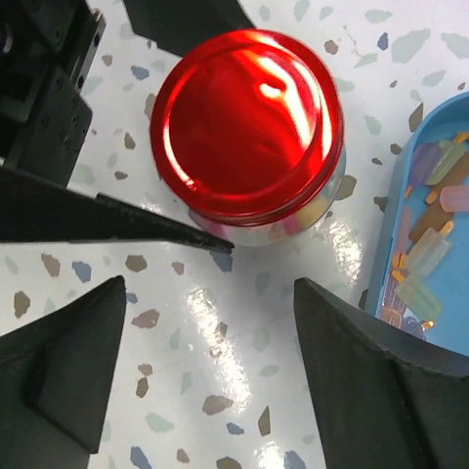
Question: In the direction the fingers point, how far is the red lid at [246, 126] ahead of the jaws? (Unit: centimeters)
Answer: 2.4 centimeters

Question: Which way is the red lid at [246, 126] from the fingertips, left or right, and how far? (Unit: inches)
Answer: 0.5 inches to the right

